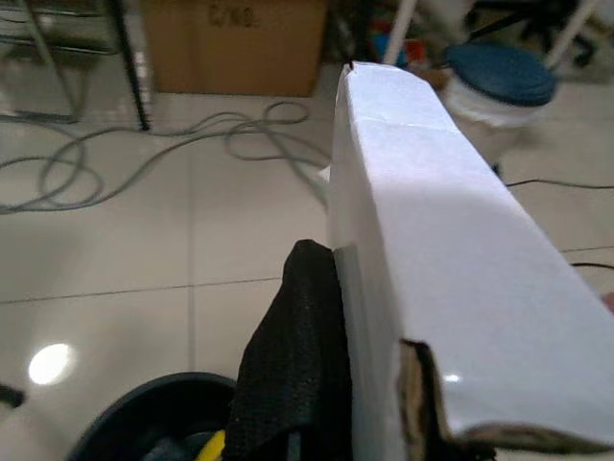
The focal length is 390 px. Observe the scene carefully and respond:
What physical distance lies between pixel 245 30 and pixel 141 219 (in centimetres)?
56.9

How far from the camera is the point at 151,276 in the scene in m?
0.814

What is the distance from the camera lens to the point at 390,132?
8.0 cm

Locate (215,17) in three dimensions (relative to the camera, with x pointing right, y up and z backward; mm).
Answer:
(-232, 541, -986)

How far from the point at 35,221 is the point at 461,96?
3.334 feet

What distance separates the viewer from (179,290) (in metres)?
0.802

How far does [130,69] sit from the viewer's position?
906 millimetres

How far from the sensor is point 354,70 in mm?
97

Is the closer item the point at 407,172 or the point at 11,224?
the point at 407,172

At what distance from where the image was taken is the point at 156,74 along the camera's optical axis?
1095 millimetres

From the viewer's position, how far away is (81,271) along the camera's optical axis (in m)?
0.802

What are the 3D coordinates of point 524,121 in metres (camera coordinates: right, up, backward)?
(0.518, 0.253, -0.908)

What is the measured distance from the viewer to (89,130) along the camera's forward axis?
3.330ft

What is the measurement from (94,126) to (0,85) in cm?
30.5

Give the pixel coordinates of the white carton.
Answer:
(433, 260)

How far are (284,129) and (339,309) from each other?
1.100 m

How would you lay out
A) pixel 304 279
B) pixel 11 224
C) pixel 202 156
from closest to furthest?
pixel 304 279
pixel 11 224
pixel 202 156

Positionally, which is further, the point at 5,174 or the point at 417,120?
the point at 5,174
